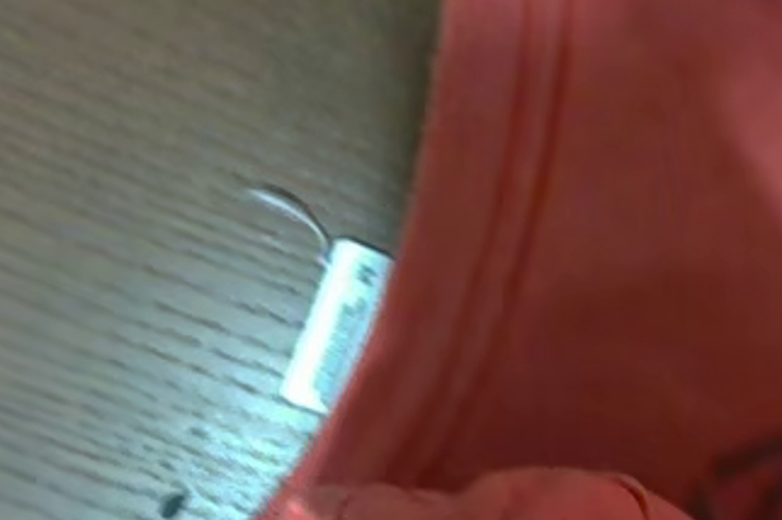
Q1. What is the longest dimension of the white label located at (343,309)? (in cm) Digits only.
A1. 3

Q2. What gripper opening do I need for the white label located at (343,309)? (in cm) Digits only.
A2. 1

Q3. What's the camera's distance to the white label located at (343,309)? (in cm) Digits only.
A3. 15

